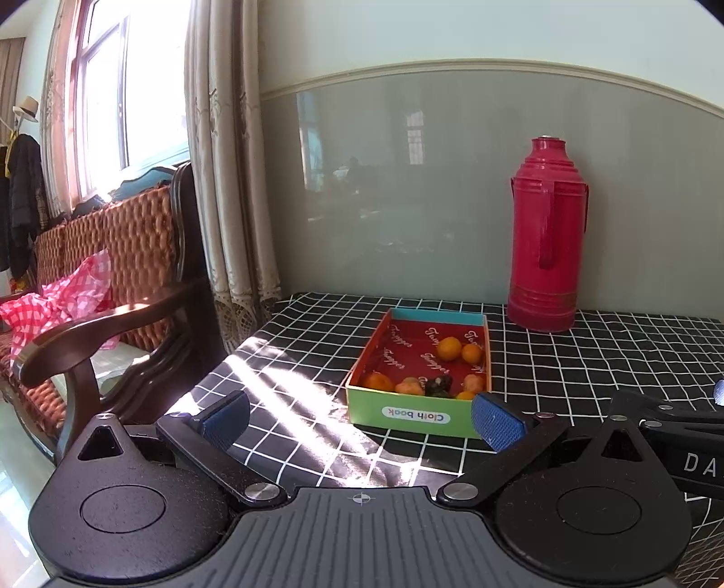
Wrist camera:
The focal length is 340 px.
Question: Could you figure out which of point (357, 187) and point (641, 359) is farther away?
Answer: point (357, 187)

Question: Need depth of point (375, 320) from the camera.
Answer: 68.3 centimetres

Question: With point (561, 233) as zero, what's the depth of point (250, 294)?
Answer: 29.8 centimetres

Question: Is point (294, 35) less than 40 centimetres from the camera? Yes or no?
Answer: no

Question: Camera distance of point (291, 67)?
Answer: 68.4 centimetres

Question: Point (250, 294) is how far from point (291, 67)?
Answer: 60.3 centimetres

